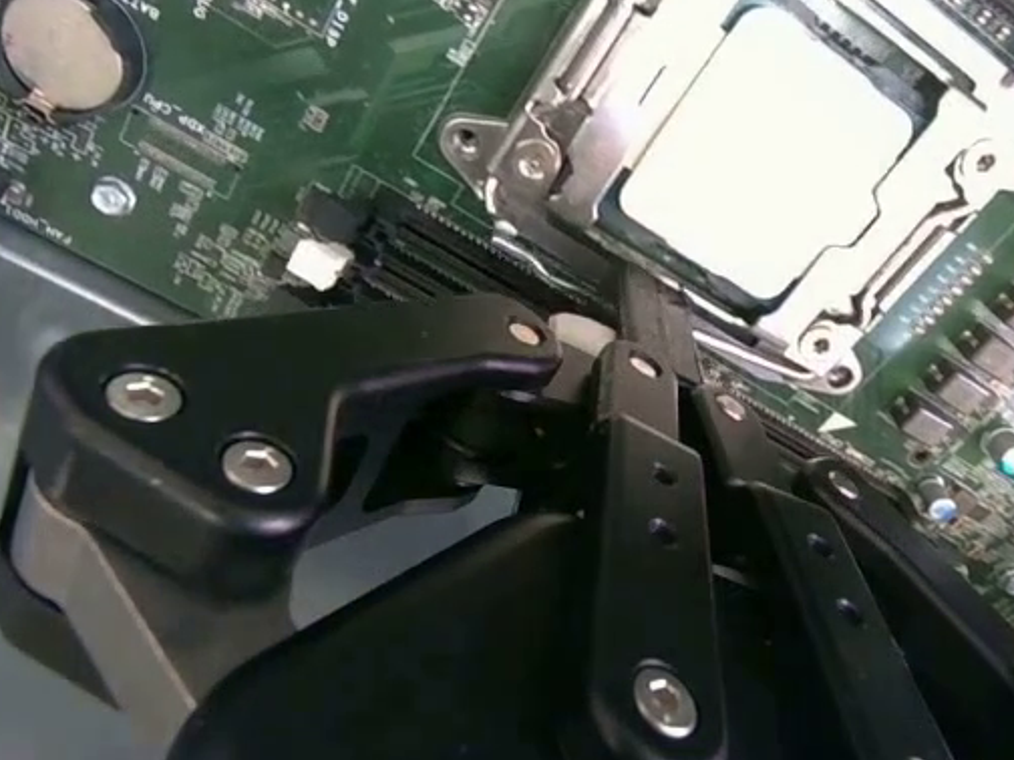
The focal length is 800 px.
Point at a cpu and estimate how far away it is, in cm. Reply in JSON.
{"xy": [769, 153], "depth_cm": 14.6}
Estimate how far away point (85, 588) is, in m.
0.068
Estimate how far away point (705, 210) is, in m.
0.151
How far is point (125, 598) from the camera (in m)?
0.065
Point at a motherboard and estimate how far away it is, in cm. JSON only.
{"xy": [238, 99], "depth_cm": 14.8}
